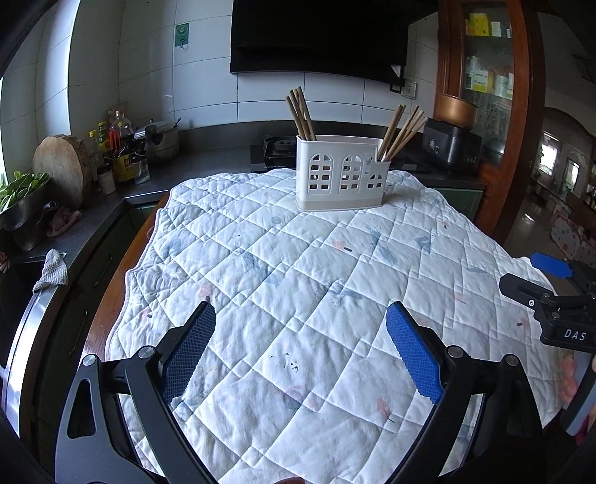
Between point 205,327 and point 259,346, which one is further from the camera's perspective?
point 259,346

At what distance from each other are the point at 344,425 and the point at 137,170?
90.3 centimetres

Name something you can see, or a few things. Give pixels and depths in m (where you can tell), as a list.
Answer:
- wooden chopping block [62,167]
- pot [160,139]: 0.748 m
- quilted table cover [298,282]: 0.297 m
- wooden cabinet [488,92]
- white plastic utensil holder [341,172]: 0.419 m

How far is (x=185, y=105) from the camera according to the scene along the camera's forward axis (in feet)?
2.887

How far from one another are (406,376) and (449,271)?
210 millimetres

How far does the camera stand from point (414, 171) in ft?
2.708

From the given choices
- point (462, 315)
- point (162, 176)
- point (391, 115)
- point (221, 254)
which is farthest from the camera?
point (391, 115)

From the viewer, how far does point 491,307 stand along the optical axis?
249 mm

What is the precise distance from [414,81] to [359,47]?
1.402 ft

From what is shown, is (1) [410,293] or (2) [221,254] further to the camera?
(2) [221,254]

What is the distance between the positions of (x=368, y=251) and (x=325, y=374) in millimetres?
216

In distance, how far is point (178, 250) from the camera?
345 millimetres

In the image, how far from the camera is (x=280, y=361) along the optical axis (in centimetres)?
20.6

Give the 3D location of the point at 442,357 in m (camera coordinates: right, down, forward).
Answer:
(0.051, 0.042, 0.063)

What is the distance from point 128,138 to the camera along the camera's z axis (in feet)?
1.996

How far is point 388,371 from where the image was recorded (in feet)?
0.635

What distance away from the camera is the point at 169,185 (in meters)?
0.636

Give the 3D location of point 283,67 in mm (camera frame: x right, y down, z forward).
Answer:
(-80, -793, 827)
